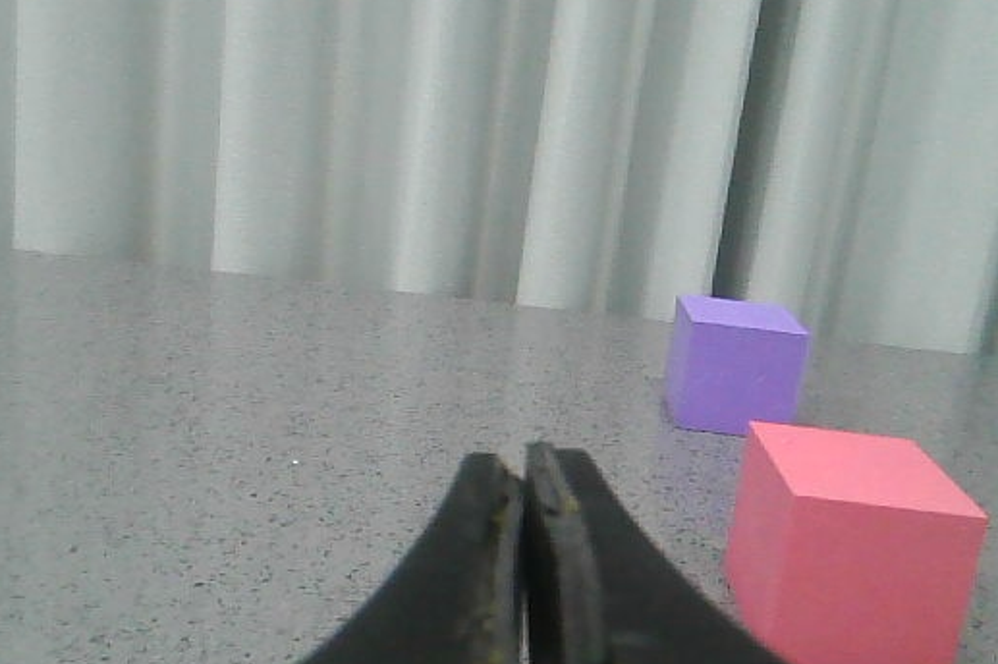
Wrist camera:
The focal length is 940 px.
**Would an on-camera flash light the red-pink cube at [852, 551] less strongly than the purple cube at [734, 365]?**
no

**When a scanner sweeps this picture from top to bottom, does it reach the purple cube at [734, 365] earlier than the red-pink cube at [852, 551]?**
yes

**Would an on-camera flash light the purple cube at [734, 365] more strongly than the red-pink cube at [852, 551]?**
no

